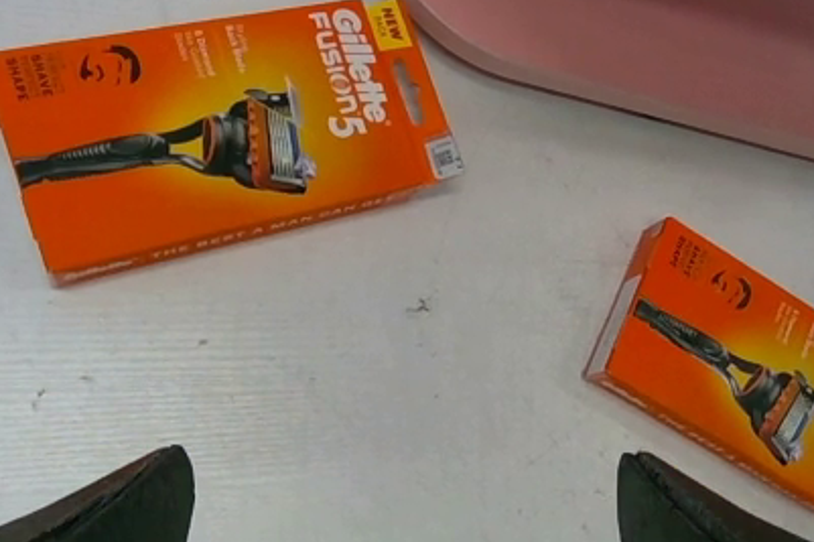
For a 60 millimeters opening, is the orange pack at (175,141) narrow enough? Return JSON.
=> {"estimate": false}
